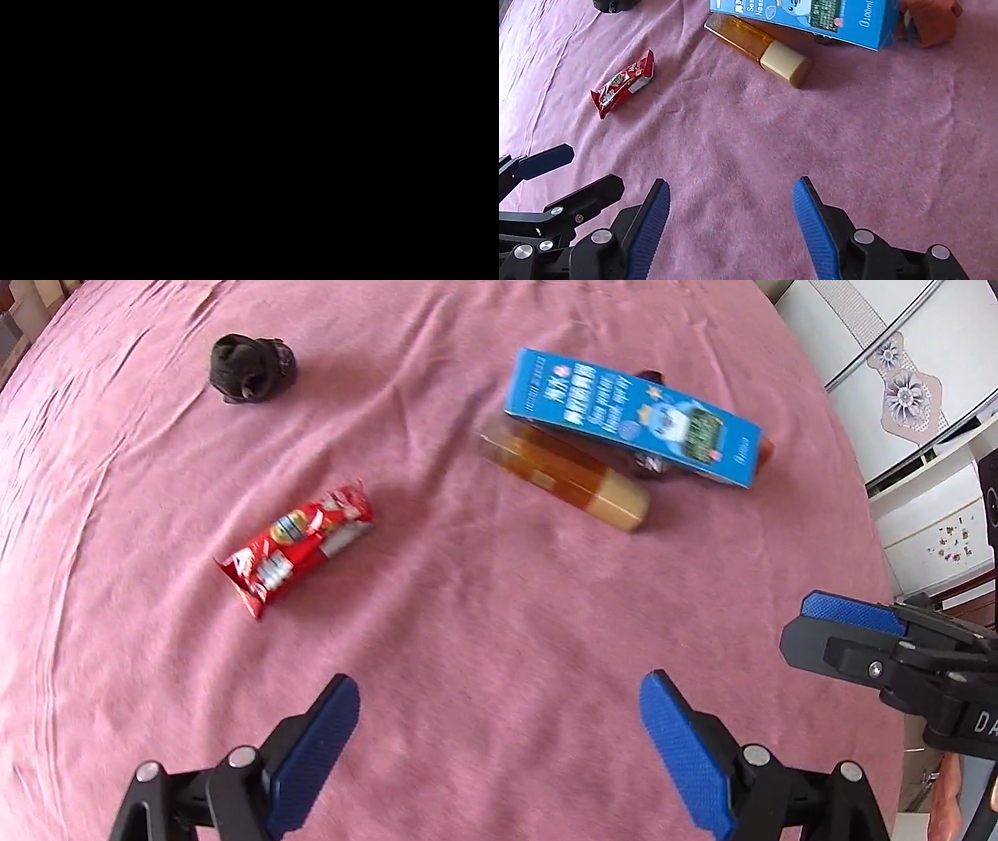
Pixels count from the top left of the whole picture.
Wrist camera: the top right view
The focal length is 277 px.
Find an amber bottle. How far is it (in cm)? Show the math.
Position in the image: (758, 49)
Opposite edges: (750, 58), (765, 33)
Apparent span = sqrt((765 - 750)**2 + (58 - 33)**2) = 29 px
Actual span ~ 2.8 cm
Distance = focal length * actual span / apparent span = 277 * 2.8 / 29 = 26.7 cm
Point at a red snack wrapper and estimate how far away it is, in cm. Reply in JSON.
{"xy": [623, 84], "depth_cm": 32.7}
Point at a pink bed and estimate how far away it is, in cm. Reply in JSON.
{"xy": [889, 149], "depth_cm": 19.7}
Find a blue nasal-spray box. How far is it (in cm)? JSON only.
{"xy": [803, 5], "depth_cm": 19.5}
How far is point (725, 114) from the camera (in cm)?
27.6
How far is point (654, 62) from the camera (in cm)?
34.0
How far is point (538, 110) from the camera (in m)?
0.47
